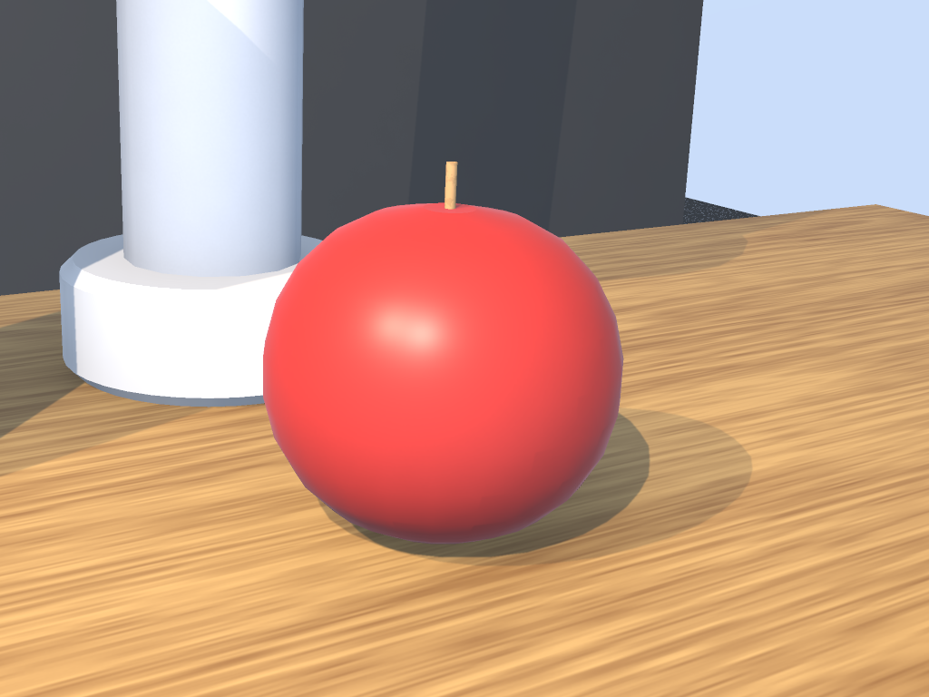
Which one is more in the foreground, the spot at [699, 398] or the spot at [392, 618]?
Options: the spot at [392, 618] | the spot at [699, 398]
the spot at [392, 618]
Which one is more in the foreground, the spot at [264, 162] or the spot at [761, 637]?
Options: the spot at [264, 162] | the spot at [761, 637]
the spot at [761, 637]
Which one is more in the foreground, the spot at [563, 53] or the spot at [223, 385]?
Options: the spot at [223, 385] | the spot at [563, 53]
the spot at [223, 385]
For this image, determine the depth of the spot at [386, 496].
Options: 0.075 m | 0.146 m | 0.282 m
0.282 m
